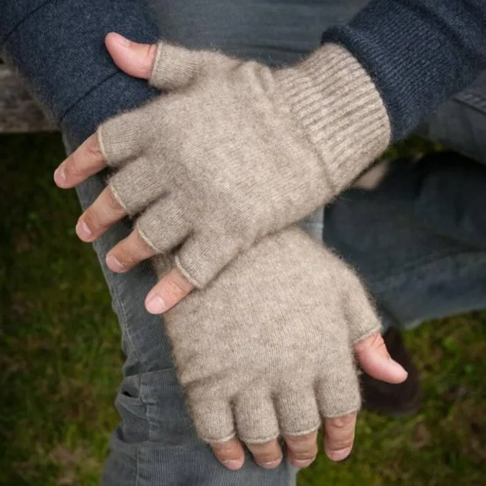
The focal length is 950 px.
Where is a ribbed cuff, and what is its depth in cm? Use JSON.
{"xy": [338, 110], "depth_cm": 65.6}
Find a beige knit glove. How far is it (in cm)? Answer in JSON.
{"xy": [239, 149], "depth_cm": 63.7}
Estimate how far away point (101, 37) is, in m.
0.687
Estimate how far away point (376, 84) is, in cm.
66.0
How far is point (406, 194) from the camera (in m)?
0.903
